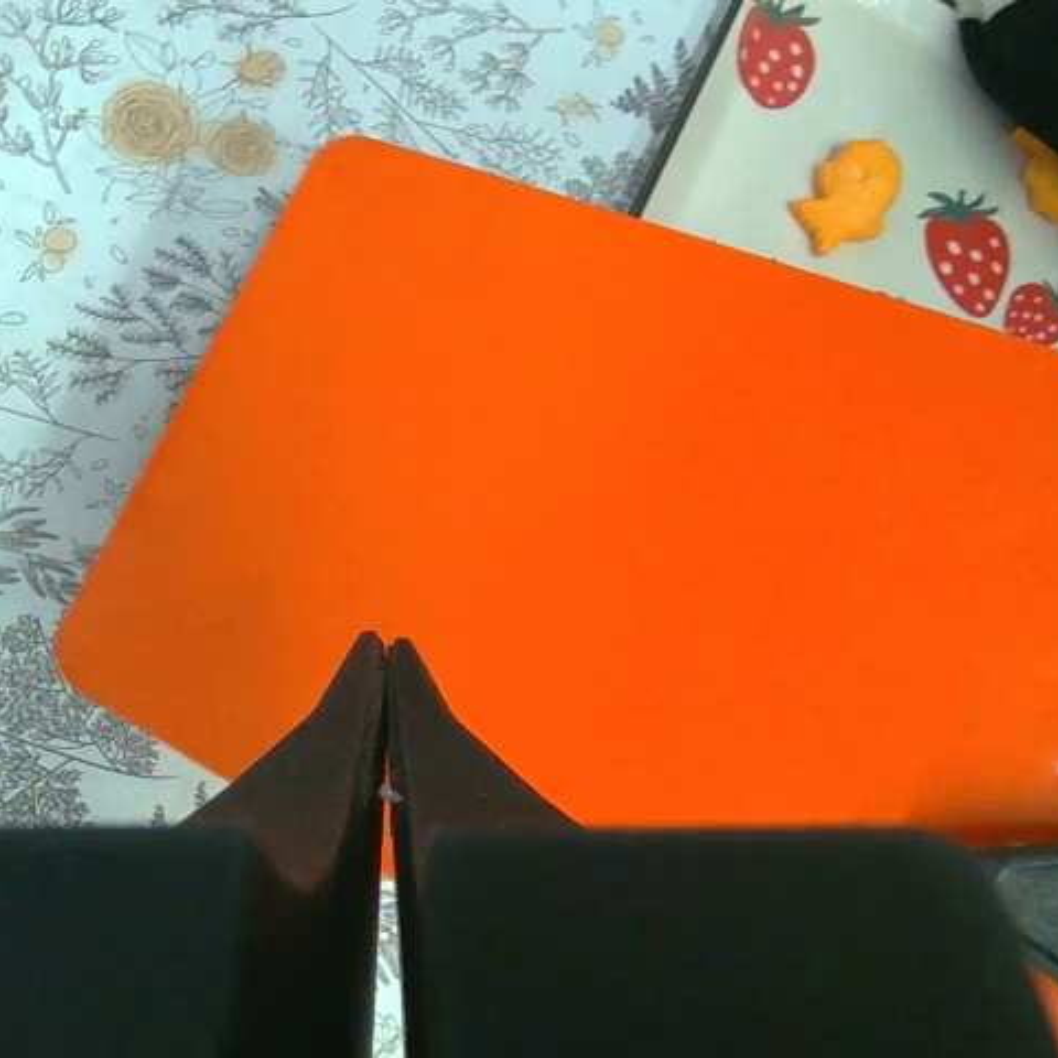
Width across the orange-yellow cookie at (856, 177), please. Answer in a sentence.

It measures about 4.1 cm.

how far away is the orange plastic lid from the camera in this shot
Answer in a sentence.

The depth is 23.6 cm.

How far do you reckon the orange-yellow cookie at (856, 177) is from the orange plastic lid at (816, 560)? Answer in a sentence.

I get 29.6 cm.

